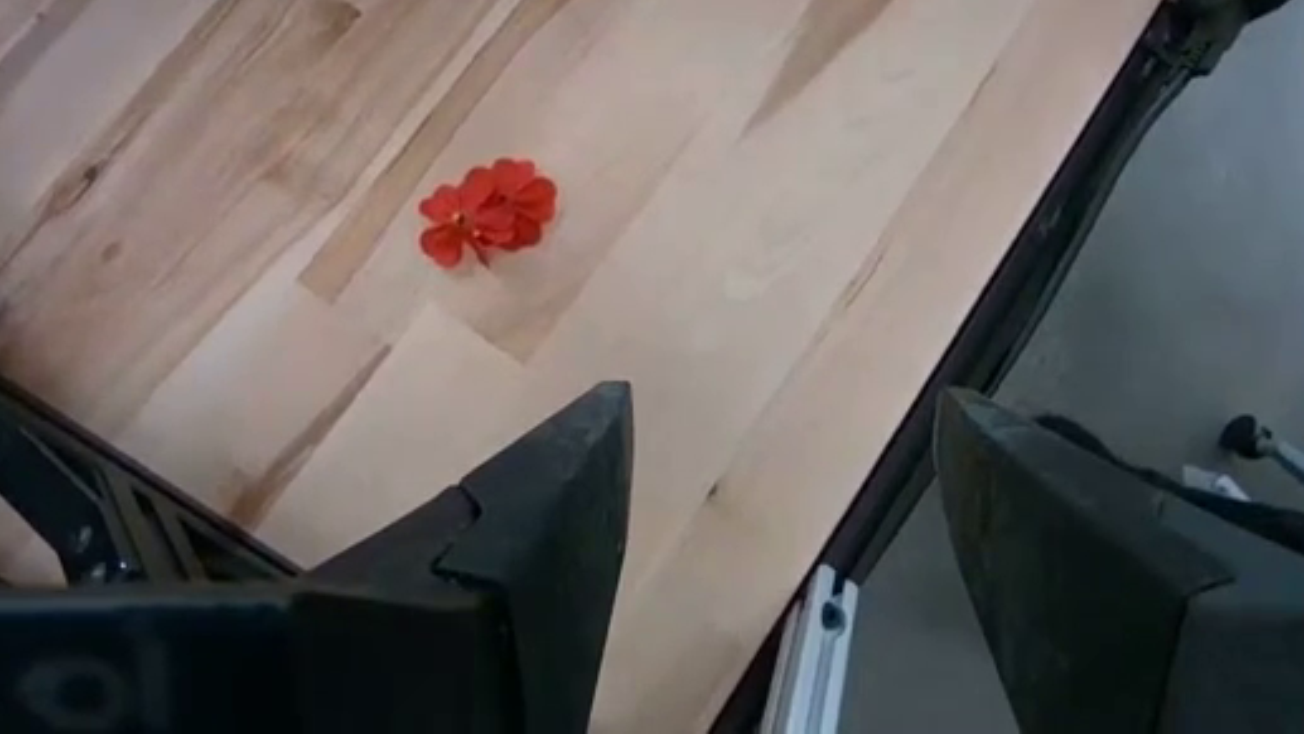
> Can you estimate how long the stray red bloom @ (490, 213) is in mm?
About 54 millimeters
